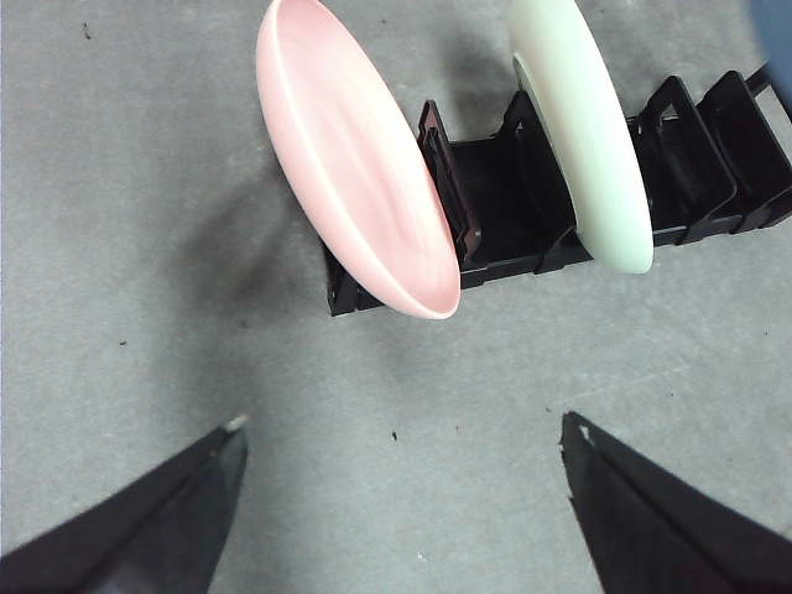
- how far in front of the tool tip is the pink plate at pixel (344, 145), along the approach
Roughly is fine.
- 0.22 m
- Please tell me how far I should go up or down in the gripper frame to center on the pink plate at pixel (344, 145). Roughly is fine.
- Up by 0.04 m
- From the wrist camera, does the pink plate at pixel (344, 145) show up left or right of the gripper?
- Left
